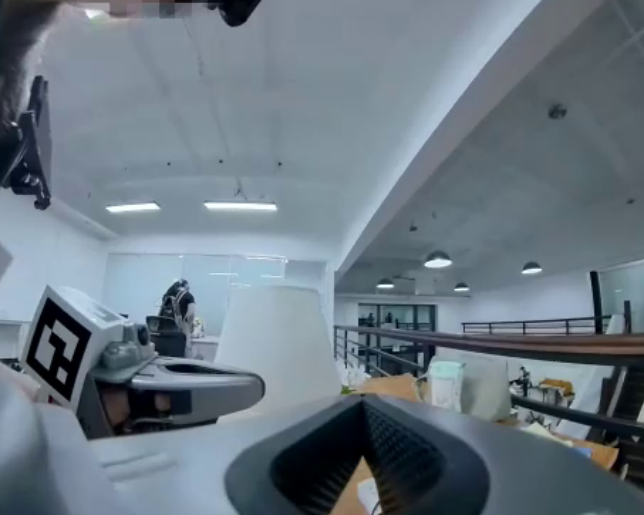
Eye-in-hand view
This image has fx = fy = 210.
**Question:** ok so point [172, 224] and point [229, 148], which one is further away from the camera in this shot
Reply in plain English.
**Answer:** Between point [172, 224] and point [229, 148], the one lying at greater depth is point [172, 224].

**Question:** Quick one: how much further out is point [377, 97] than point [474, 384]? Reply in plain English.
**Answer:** With point [474, 384] set to zero depth, point [377, 97] sits at 6.0 ft.

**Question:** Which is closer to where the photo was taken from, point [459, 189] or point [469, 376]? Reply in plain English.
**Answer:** Measured from the camera, the closer of point [459, 189] and point [469, 376] is point [469, 376].

